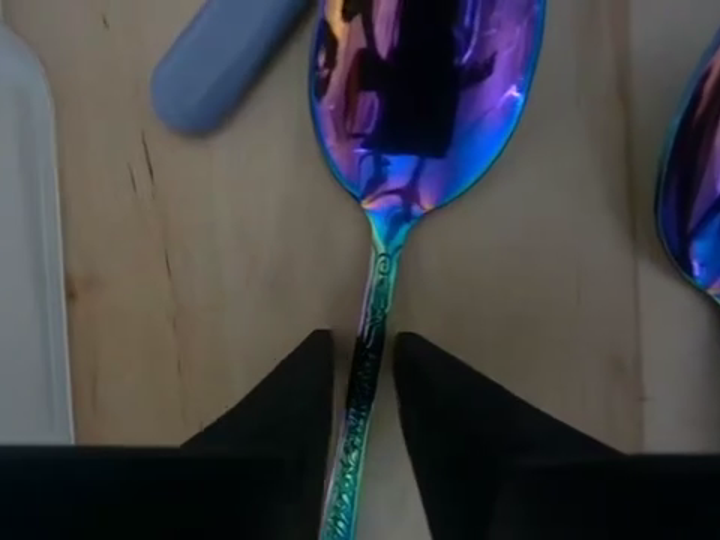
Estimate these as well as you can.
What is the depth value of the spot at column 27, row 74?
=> Roughly 10.0 centimeters.
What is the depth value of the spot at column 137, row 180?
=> Roughly 10.1 centimeters.
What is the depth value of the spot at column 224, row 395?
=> Roughly 10.4 centimeters.
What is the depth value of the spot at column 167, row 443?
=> Roughly 10.5 centimeters.
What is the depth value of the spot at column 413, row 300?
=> Roughly 10.4 centimeters.
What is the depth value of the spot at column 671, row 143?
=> Roughly 8.9 centimeters.
